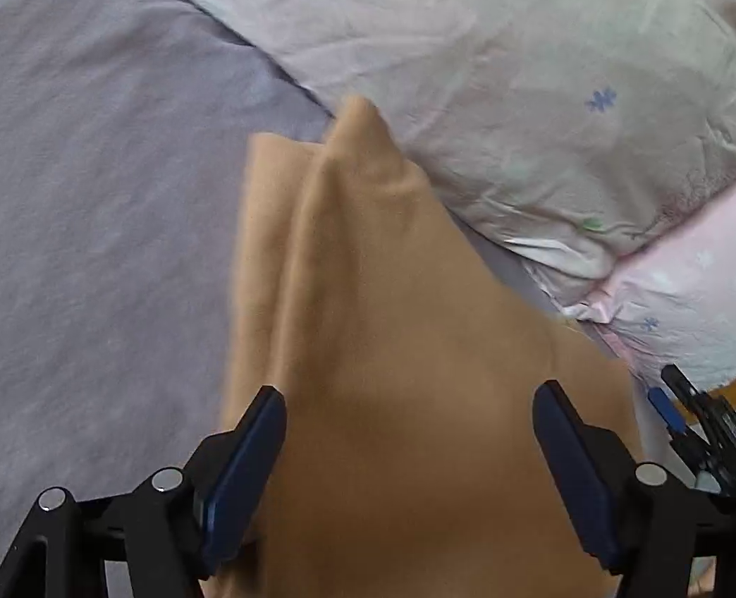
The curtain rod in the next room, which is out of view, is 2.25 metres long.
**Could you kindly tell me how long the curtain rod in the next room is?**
The curtain rod in the next room is 2.25 metres long.

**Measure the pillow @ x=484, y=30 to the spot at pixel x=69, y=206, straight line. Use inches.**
9 in

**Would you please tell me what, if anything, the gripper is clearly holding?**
Nothing clearly; its jaws are open

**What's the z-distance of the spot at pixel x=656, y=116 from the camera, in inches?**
10 in

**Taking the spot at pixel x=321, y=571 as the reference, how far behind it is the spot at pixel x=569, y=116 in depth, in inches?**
5 in

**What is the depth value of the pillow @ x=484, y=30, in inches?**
8 in

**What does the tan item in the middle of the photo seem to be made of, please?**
It seems to be made of soft woven or knitted fabric.

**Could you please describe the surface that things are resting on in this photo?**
Things are resting on a soft greyish-lavender sheet, which looks like bedding.

